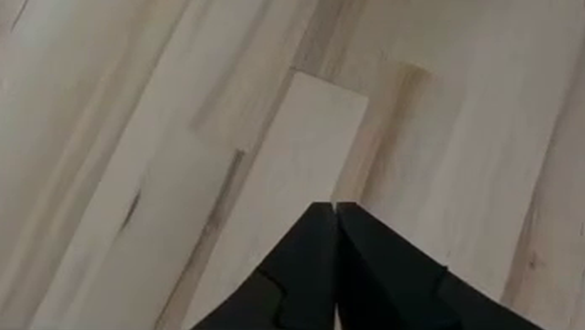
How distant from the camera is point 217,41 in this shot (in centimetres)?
29.1

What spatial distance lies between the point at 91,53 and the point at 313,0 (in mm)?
124

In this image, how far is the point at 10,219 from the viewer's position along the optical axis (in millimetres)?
275

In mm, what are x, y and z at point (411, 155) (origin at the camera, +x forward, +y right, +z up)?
(275, 60, 5)

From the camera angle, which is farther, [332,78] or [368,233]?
[332,78]

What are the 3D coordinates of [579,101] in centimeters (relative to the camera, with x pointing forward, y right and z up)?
(27.7, 14.8, 3.2)

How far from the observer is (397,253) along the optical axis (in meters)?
0.083

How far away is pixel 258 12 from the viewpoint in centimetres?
29.4

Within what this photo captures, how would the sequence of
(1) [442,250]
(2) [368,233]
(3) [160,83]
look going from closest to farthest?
1. (2) [368,233]
2. (1) [442,250]
3. (3) [160,83]

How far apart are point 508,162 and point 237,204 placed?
0.137 meters

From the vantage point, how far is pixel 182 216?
273 millimetres

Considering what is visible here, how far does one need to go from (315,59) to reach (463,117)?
8.2cm

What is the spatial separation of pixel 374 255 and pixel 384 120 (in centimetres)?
20.4

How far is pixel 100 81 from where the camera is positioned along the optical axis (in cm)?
28.9

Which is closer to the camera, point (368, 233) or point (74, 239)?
point (368, 233)

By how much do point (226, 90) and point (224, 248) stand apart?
0.268 ft

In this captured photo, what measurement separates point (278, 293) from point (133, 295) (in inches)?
8.51

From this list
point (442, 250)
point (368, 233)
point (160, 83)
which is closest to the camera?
point (368, 233)

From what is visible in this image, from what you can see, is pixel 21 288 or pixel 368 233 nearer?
pixel 368 233

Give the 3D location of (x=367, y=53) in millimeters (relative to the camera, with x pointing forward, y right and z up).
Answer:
(287, 40, 59)

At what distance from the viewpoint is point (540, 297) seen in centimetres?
25.9

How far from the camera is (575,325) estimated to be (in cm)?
25.6

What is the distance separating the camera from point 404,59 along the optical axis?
285mm
